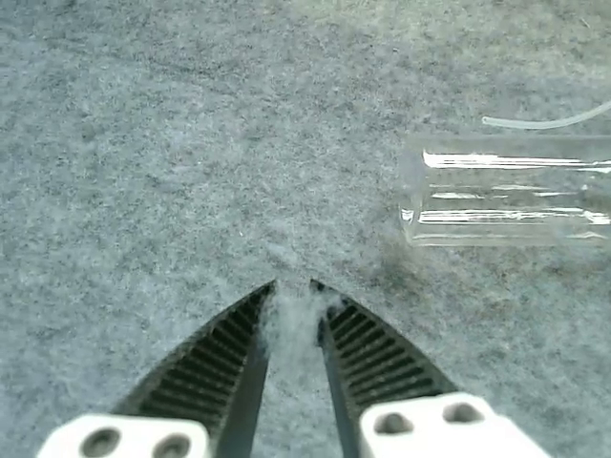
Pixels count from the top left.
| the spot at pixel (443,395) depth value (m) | 0.084 |
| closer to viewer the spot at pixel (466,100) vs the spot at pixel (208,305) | spot at pixel (208,305) |
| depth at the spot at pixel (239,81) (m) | 0.213 |
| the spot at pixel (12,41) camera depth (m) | 0.228 |
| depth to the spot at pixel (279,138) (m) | 0.200 |
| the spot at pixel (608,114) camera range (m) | 0.199 |
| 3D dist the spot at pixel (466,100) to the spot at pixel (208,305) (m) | 0.150 |
